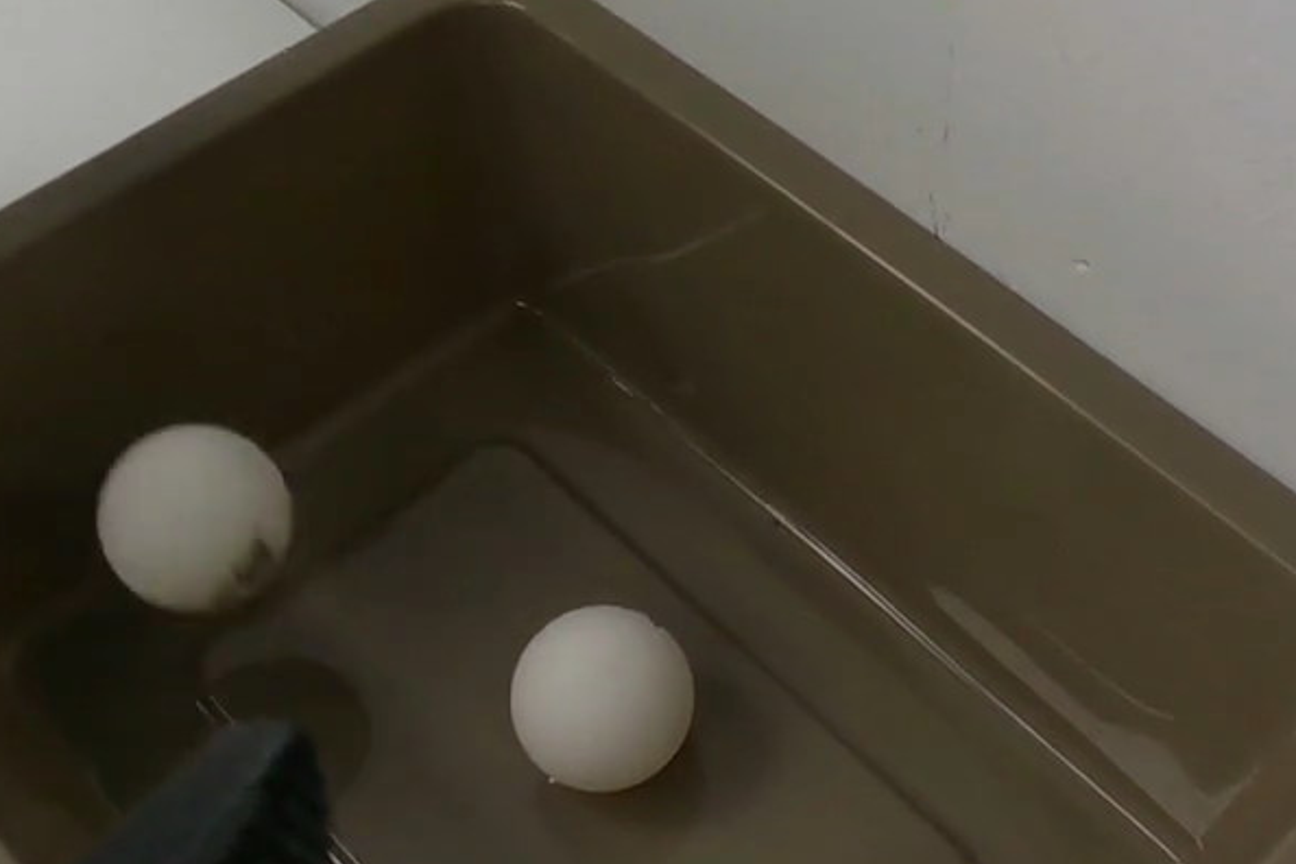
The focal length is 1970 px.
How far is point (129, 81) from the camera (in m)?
0.596
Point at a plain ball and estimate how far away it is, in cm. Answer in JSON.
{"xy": [598, 697], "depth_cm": 41.9}
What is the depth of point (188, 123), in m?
0.452
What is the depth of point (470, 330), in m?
0.532
